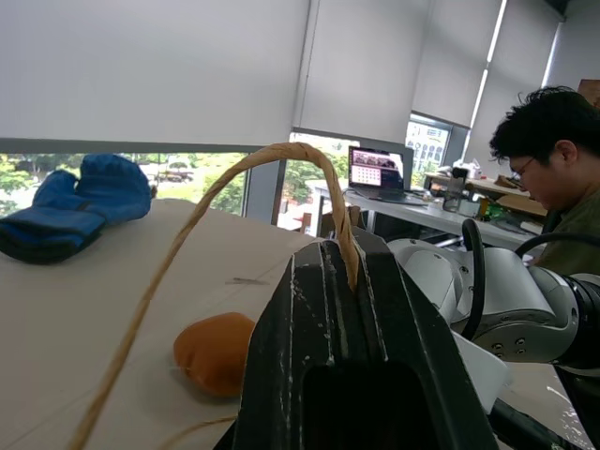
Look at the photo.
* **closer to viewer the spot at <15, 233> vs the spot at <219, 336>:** spot at <219, 336>
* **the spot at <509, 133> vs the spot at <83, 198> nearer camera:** spot at <83, 198>
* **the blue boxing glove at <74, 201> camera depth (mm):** 559
